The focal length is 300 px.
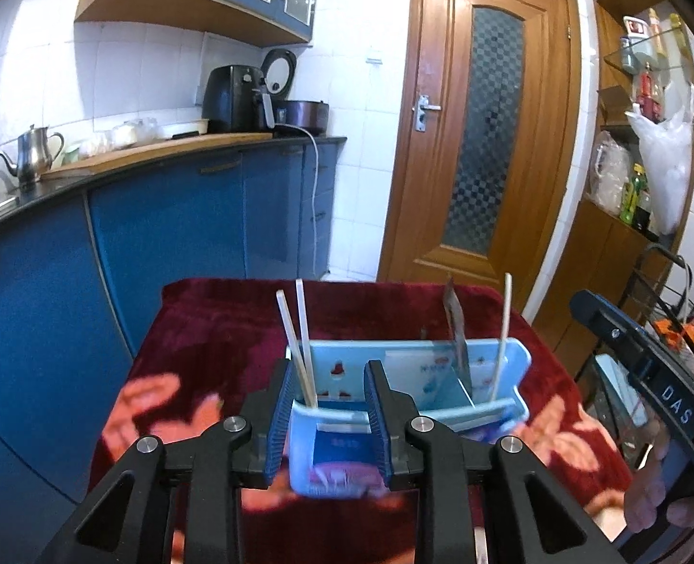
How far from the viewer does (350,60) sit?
1163mm

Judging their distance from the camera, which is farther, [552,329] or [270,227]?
[552,329]

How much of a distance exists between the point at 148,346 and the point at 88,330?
263 millimetres

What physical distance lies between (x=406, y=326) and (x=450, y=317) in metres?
0.21

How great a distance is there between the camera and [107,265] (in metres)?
0.42

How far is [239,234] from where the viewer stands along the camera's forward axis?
32.86 inches

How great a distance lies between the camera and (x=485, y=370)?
0.751 feet

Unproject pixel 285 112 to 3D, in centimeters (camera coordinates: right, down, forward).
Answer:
(-26.3, -75.1, 113.8)

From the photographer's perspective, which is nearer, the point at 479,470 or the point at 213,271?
the point at 479,470

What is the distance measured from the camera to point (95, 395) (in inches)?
16.49

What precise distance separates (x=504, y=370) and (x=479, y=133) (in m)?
1.29

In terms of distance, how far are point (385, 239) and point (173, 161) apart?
1.17 meters

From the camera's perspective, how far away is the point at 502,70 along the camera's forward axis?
96.0cm

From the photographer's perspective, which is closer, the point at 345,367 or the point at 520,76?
the point at 345,367

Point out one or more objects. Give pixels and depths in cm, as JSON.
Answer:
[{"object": "light blue utensil caddy", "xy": [505, 371], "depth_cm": 23.0}, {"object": "tabletop", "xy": [224, 327], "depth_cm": 35.5}]

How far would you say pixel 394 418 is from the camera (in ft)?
0.27

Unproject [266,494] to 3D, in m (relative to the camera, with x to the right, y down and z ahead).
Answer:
(-0.062, 0.169, 0.185)

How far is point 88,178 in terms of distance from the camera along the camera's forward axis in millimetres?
322
